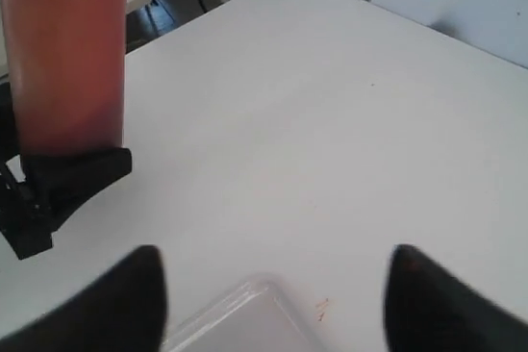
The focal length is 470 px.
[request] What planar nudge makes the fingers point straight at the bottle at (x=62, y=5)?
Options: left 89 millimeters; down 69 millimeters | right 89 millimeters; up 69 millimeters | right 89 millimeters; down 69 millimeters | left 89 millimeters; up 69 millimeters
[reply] left 89 millimeters; up 69 millimeters
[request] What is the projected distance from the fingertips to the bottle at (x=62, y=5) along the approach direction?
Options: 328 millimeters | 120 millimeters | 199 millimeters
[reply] 120 millimeters
